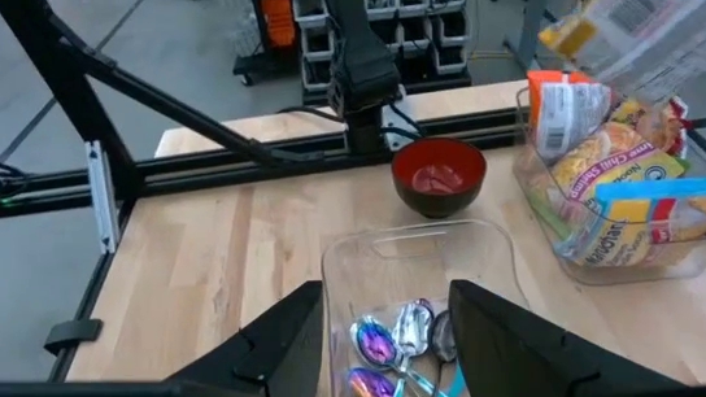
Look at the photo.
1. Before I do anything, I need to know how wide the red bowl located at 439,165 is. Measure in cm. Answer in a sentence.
The real width of the red bowl located at 439,165 is roughly 10.7 cm.
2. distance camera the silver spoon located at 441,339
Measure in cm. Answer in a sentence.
Measured from the camera, the silver spoon located at 441,339 is 40.1 cm away.
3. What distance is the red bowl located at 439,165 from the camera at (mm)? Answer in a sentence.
The range from the camera to the red bowl located at 439,165 is 547 mm.
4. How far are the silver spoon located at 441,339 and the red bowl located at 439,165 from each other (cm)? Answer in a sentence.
A string stretched from the silver spoon located at 441,339 to the red bowl located at 439,165 would measure 23.9 cm.
